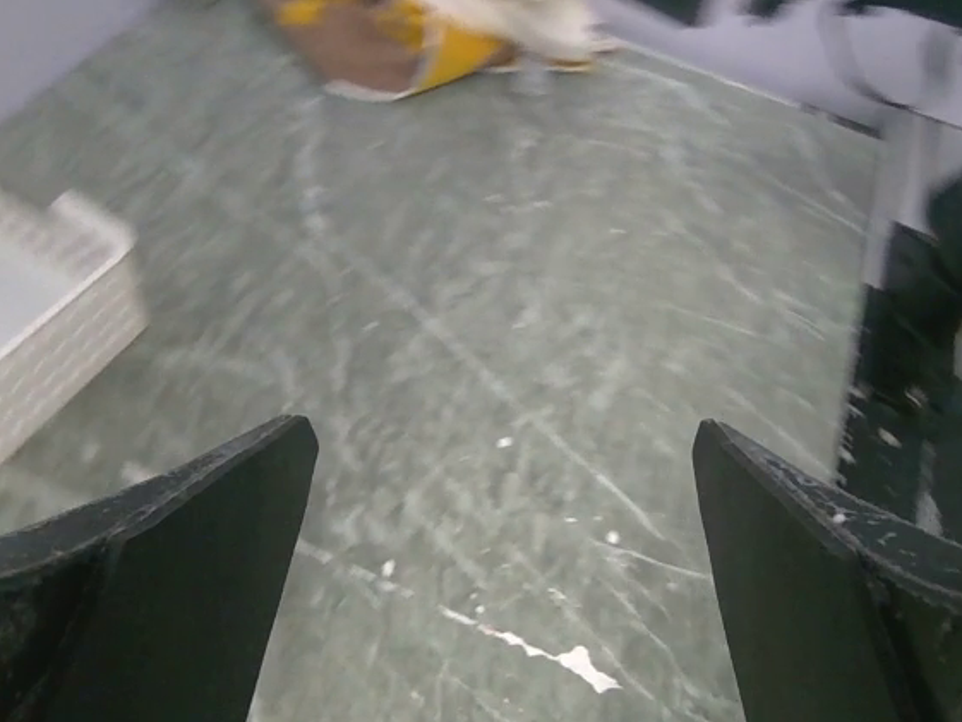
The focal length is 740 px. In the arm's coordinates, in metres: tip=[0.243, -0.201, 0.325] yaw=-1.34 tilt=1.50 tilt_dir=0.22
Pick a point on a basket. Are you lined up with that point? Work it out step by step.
Basket: pixel (62, 222)
Where the gripper would land, going straight down: (454, 707)
Gap right in the image ≈ -0.267 m
Gap up in the image ≈ 0.259 m
Image right, in the arm's axes = (cos(yaw), sin(yaw)) = (cos(-1.34), sin(-1.34)) = (0.229, -0.973)
Image up, in the arm's axes = (-sin(yaw), cos(yaw)) = (0.973, 0.229)
Move = gap right × image right + gap up × image up = -0.267 × (0.229, -0.973) + 0.259 × (0.973, 0.229) = (0.191, 0.319) m
New position = tip + move = (0.243, -0.201) + (0.191, 0.319) = (0.434, 0.118) m
Length of the move = √(0.191² + 0.319²) = 0.372 m
Lined up (within 0.02 m)? 0.372 ≥ 0.02, so no
